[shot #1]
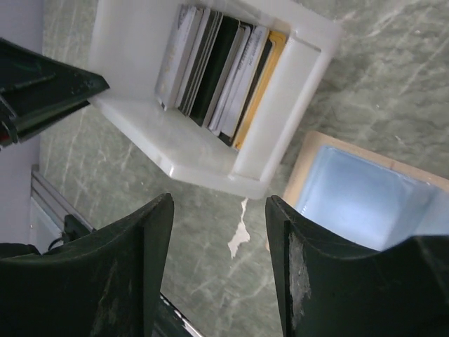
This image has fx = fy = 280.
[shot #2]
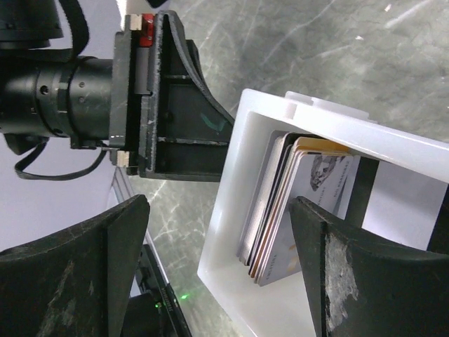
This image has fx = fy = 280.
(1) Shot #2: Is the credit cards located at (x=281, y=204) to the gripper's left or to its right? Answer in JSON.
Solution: {"value": "right"}
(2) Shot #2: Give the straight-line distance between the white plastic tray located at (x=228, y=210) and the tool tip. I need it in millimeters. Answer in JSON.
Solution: {"value_mm": 8}
